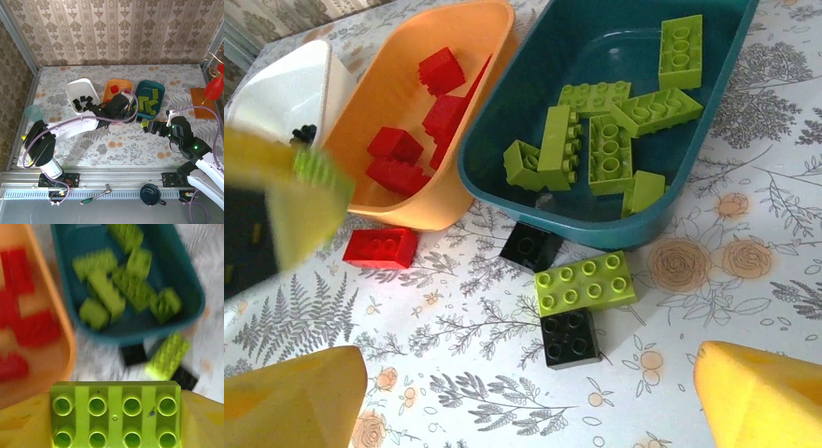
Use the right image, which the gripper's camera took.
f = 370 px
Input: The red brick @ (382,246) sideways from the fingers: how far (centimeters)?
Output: left: 13 cm
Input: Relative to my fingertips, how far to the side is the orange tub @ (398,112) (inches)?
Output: left: 6 in
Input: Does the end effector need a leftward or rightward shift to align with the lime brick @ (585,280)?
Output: right
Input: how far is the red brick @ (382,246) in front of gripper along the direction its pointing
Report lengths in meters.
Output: 0.22 m
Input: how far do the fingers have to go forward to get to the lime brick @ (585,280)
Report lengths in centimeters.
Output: 13 cm
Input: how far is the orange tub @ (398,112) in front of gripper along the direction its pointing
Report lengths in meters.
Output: 0.36 m
